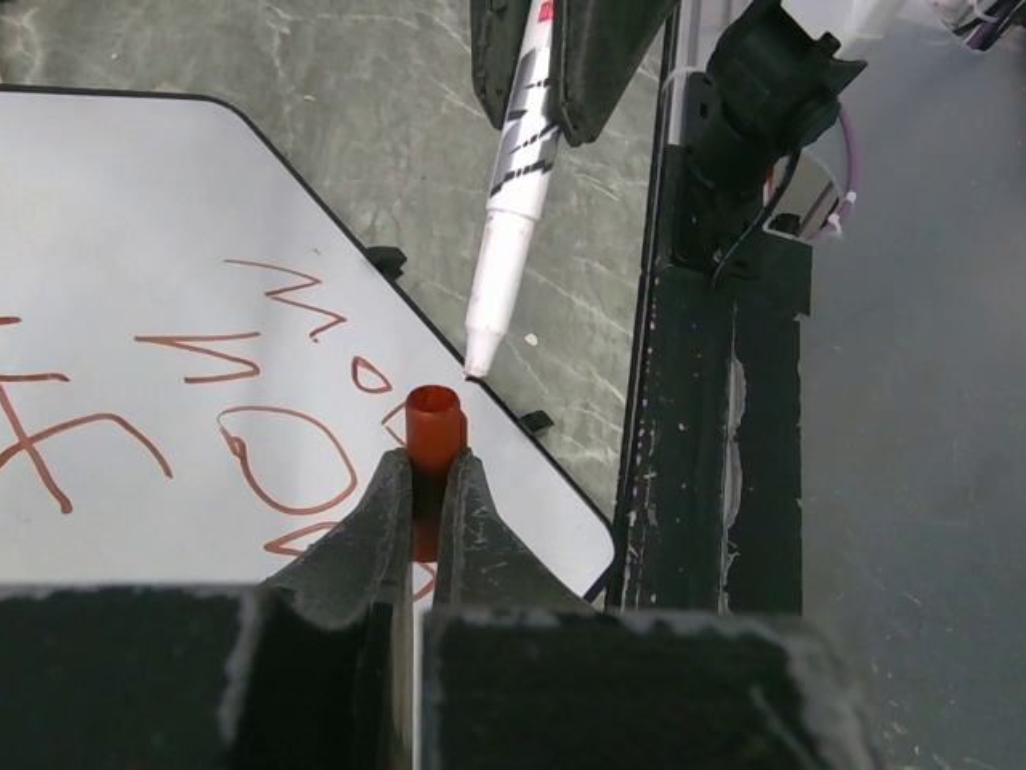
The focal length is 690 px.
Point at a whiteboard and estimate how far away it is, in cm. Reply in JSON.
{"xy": [114, 353], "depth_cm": 30.8}
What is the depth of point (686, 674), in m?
0.032
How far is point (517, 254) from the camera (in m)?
0.119
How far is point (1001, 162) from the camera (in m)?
0.620
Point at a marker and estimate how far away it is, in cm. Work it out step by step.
Location: (529, 135)
Endpoints: (476, 378), (549, 51)
Apparent size = √((549 - 476)² + (378 - 51)²) = 335 px
Real size ≈ 5.6 cm
Depth = focal length · real size / apparent size = 690 · 5.6 / 335 = 11.5 cm
